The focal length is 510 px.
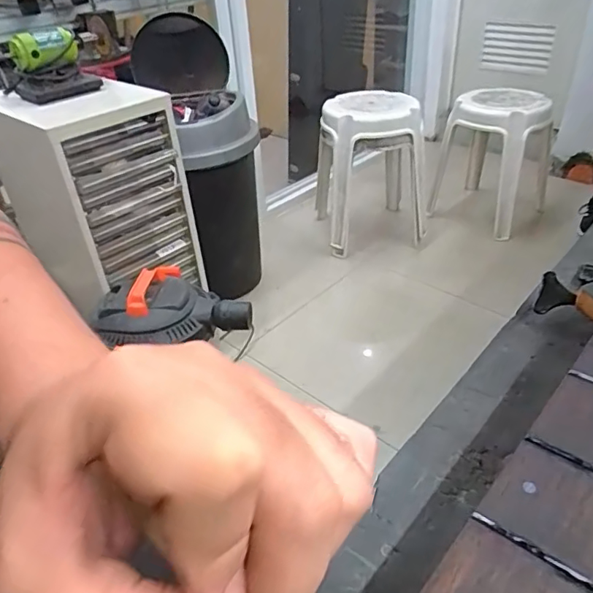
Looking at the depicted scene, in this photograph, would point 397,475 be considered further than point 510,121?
No

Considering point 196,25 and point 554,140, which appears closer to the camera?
point 196,25

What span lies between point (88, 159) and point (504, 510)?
3.537ft

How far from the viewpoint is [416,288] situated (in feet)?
5.528

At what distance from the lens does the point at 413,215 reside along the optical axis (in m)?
2.064

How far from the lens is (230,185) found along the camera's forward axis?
1.607 metres

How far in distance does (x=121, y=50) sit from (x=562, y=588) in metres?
2.080

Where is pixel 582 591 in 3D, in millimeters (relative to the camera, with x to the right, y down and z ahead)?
(89, 92, 159)

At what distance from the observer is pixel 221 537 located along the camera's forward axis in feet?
0.376

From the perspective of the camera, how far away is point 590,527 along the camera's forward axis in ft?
0.572

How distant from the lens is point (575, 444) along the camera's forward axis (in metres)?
0.199

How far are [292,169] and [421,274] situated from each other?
1.027 m

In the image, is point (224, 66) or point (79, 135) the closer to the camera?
point (79, 135)

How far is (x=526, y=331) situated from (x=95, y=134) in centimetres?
97.4

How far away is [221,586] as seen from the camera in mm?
126

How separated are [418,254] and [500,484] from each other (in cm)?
167.4

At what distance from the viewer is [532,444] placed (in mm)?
203

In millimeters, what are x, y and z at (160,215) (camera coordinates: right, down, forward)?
(-332, -197, 1246)

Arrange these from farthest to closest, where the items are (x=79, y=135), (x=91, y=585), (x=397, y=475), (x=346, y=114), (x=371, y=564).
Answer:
(x=346, y=114)
(x=79, y=135)
(x=397, y=475)
(x=371, y=564)
(x=91, y=585)

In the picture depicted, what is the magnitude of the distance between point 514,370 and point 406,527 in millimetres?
125

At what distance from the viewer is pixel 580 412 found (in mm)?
212

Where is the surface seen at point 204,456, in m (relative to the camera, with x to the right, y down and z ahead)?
(-0.020, 0.034, 0.109)

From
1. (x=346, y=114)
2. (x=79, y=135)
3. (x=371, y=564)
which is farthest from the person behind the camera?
(x=346, y=114)
